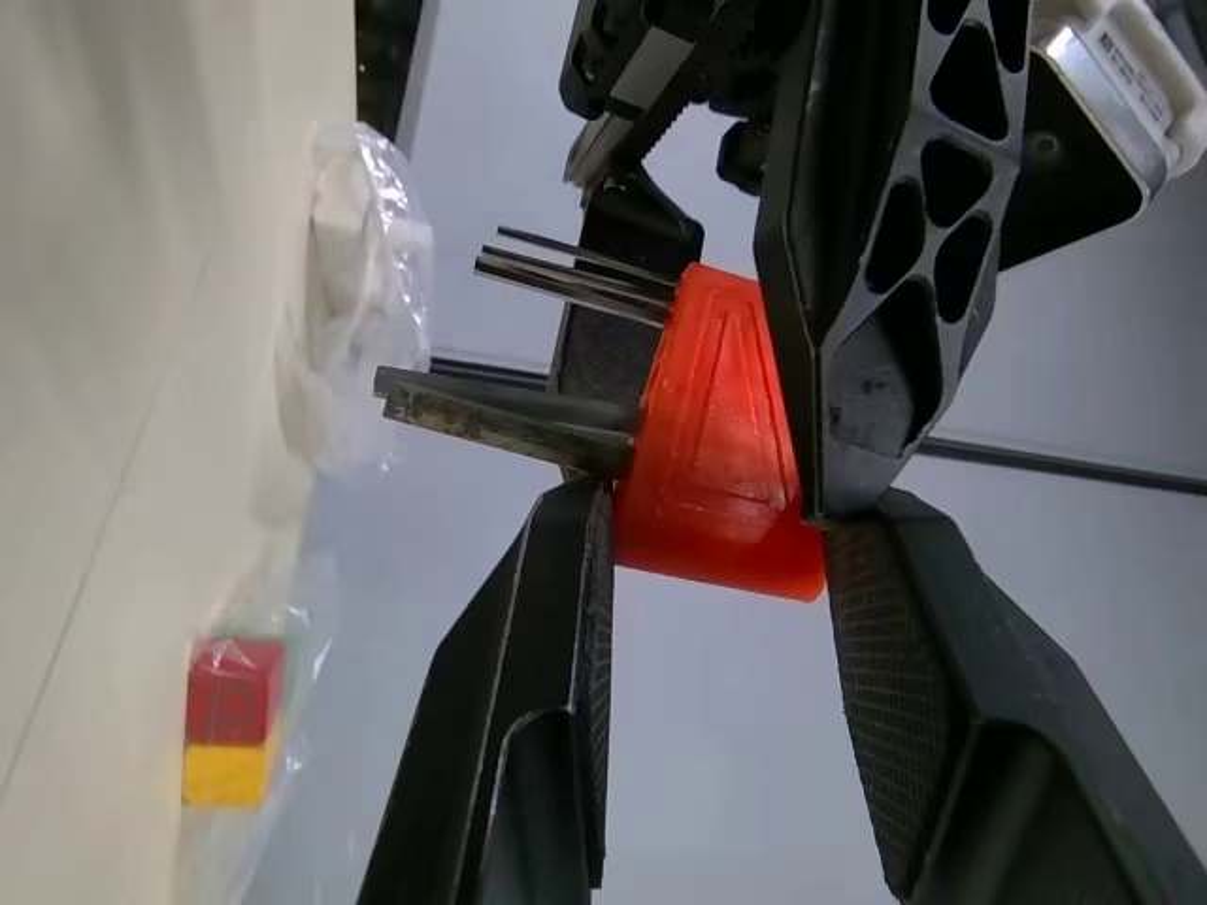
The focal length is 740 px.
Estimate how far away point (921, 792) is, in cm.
6.3
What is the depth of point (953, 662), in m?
0.061
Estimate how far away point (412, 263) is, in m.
0.478
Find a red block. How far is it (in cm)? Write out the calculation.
Position in the image: (236, 674)
Endpoints: (235, 638), (235, 743)
Span in pixels = 743 - 638 = 105 px
Physical span ≈ 5.1 cm
Distance from the camera = focal length · physical span / span in pixels = 740 · 5.1 / 105 = 35.9 cm
